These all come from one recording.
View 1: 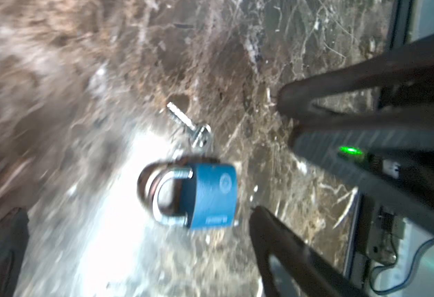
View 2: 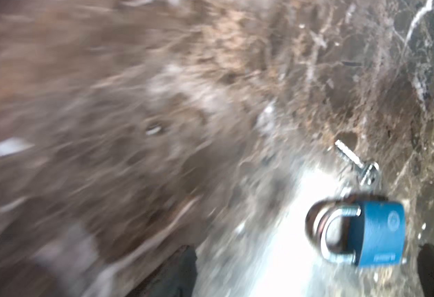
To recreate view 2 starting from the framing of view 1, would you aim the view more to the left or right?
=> left
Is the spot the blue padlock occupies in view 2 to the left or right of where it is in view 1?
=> right
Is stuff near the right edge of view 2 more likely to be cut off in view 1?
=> no
